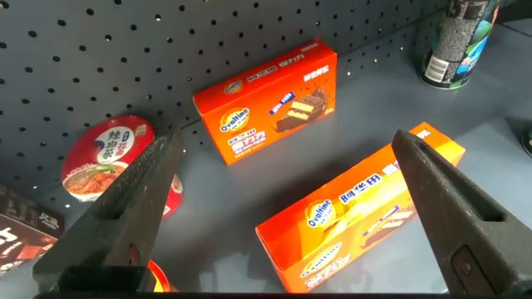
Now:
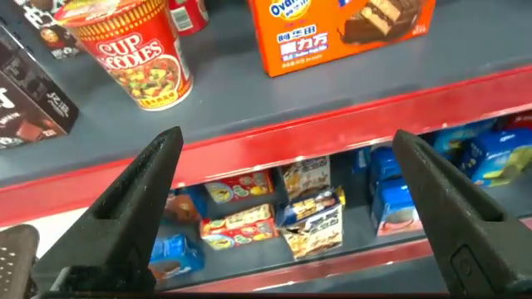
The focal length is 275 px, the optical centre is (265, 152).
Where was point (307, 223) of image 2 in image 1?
out of view
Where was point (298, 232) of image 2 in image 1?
out of view
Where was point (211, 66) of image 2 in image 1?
[215, 281]
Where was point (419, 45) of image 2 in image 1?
hidden
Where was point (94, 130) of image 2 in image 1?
out of view
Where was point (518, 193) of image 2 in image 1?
hidden
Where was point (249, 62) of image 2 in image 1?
[260, 270]
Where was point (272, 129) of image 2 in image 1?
out of view
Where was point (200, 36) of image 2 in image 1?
[182, 220]
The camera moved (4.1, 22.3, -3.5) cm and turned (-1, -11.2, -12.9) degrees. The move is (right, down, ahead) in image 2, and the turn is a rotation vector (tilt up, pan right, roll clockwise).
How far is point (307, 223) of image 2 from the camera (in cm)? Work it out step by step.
In image 1: out of view, so can't triangulate
Estimated depth ≈ 45.4 cm
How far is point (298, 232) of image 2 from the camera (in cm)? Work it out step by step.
In image 1: out of view, so can't triangulate
Estimated depth ≈ 46.4 cm
